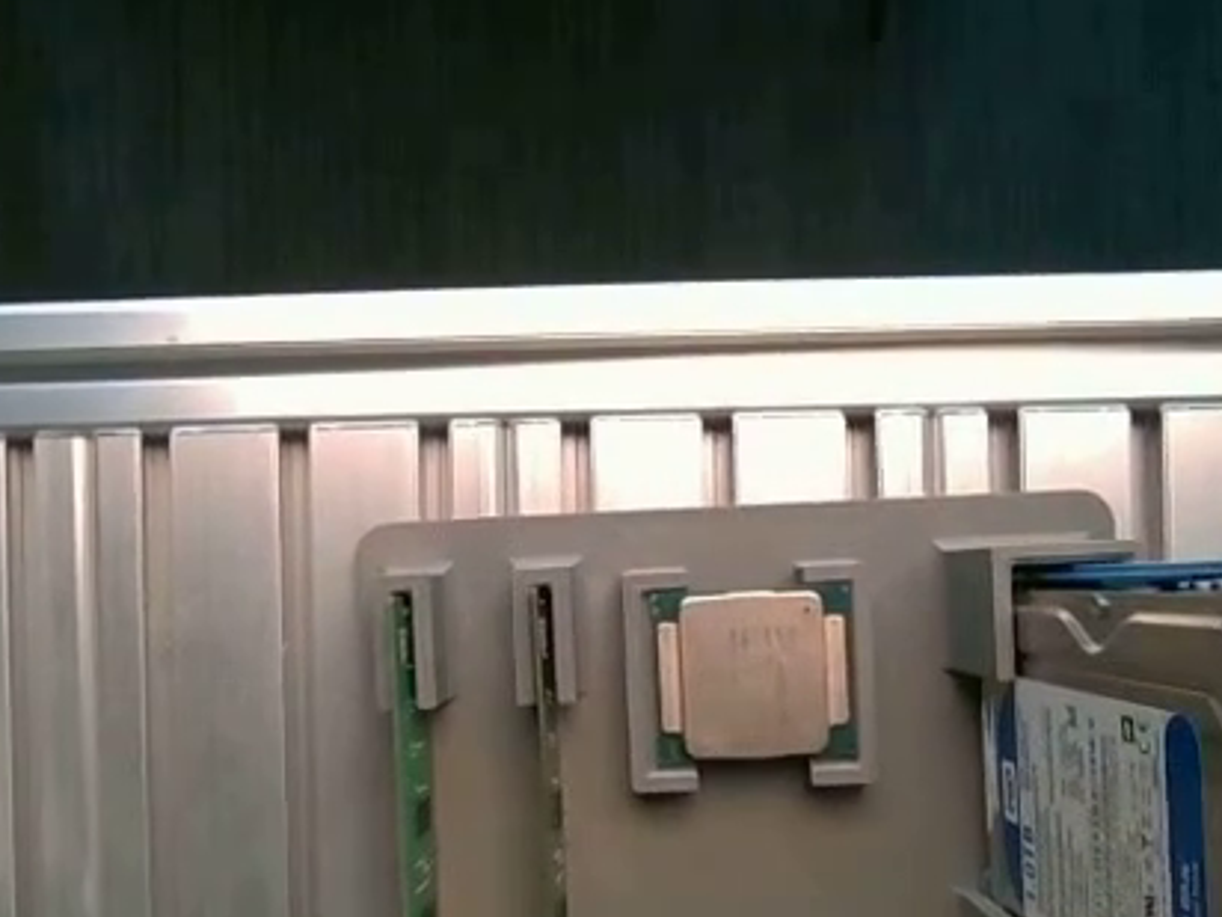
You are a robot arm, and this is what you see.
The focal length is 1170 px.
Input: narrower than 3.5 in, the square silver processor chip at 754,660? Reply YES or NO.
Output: YES
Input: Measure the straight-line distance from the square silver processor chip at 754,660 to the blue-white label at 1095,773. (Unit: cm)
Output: 9.0
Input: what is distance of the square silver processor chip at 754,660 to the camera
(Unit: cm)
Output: 30.5
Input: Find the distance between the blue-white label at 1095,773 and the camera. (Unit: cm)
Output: 24.3
